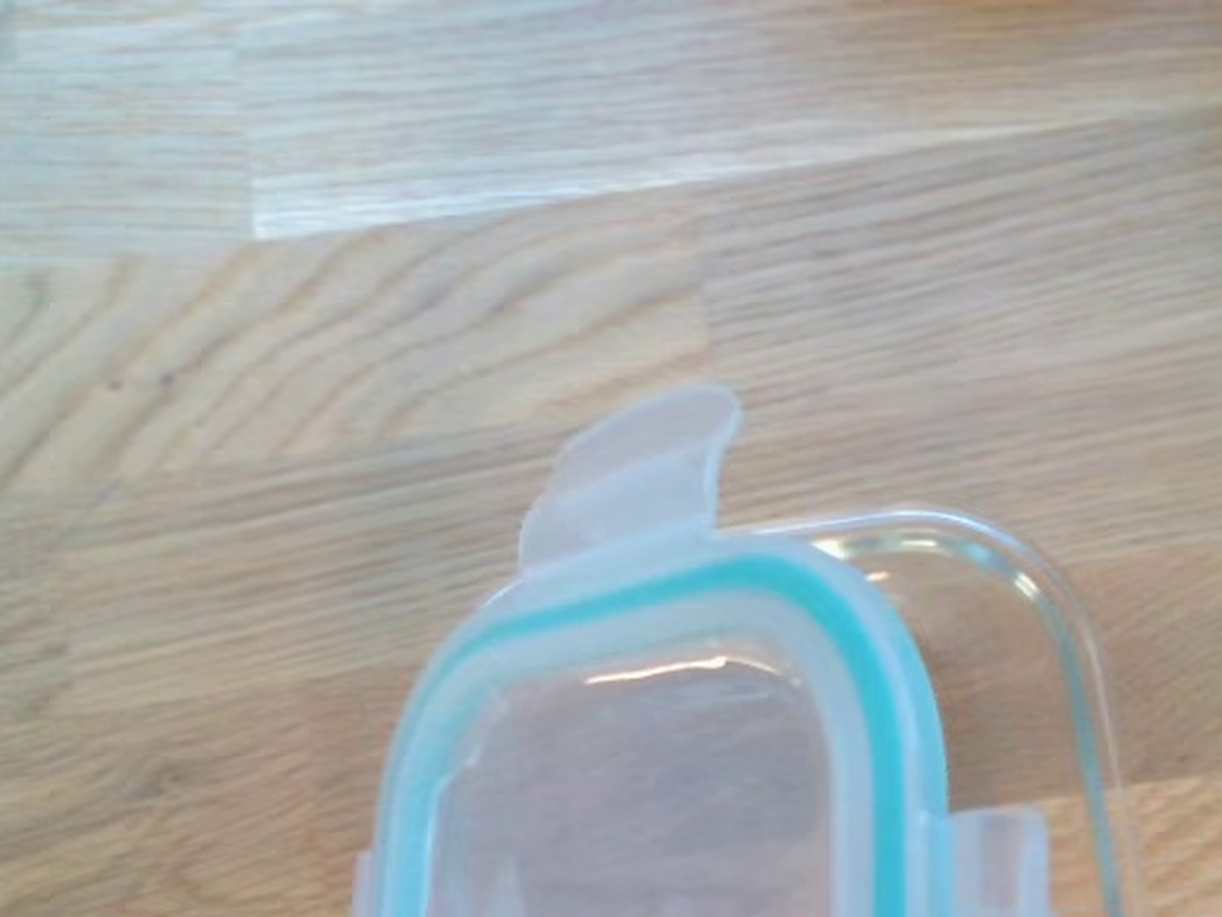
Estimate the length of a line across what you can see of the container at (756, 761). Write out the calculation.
Actual size ≈ 16.2 cm
Endpoints: (388, 761), (1116, 761)
Size in pixels = 1116 - 388 = 728 px
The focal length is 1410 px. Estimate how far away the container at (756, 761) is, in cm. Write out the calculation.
Depth = focal length * actual size / size in pixels = 1410 * 16.2 / 728 = 31.4 cm
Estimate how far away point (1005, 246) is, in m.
0.333
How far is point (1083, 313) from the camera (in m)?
0.331
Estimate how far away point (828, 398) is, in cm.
32.7
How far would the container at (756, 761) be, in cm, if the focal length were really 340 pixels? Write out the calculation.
Depth = focal length * actual size / size in pixels = 340 * 16.2 / 728 = 7.6 cm
